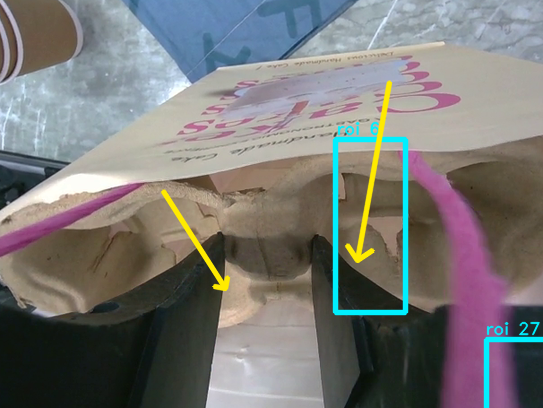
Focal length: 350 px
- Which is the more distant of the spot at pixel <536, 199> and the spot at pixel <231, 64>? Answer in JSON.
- {"estimate": "spot at pixel <231, 64>"}
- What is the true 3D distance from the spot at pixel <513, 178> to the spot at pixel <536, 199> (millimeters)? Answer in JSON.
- {"estimate_mm": 10}
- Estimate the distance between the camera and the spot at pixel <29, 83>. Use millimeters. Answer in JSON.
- {"estimate_mm": 421}
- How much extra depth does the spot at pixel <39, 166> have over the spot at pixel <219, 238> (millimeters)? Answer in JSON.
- {"estimate_mm": 332}
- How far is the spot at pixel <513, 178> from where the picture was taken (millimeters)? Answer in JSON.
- {"estimate_mm": 122}
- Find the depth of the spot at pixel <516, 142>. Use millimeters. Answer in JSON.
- {"estimate_mm": 104}
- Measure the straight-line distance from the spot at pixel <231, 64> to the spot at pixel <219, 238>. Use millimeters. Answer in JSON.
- {"estimate_mm": 259}
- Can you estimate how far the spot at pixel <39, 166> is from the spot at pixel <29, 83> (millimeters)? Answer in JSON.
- {"estimate_mm": 107}
